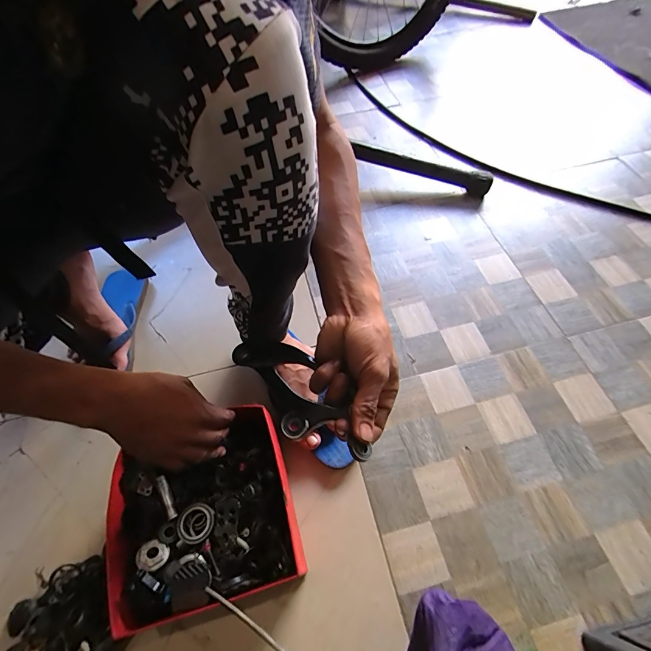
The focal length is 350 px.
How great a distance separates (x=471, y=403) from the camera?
55.4 cm

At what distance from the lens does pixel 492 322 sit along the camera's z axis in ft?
2.06

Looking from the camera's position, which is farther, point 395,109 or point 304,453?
point 395,109

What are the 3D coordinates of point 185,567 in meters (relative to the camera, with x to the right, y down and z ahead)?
(-0.158, 0.273, 0.399)

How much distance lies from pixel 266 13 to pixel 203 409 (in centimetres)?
34.9

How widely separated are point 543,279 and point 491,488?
40.0 centimetres

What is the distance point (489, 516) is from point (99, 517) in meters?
0.54

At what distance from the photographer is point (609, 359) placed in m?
0.58

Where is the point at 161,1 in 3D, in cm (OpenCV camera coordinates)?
(-7.8, -15.3, 16.6)

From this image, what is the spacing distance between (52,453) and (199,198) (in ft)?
1.74

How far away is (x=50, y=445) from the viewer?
55.1 cm

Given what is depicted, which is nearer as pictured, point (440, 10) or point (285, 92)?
point (285, 92)

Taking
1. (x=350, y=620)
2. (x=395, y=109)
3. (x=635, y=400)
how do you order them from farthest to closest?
(x=395, y=109) → (x=635, y=400) → (x=350, y=620)

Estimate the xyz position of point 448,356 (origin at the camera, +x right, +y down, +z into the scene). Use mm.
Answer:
(209, 53, 599)

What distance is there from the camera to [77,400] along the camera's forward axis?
0.33 meters

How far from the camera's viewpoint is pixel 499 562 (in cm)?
44.5

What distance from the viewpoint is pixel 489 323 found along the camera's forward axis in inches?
24.73

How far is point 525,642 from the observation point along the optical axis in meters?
0.40

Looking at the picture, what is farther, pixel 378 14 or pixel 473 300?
pixel 378 14

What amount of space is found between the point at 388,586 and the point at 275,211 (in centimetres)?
45.6

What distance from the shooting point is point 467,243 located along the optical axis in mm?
721

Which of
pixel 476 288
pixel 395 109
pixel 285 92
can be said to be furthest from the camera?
pixel 395 109

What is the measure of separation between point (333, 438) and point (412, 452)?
11.9 centimetres
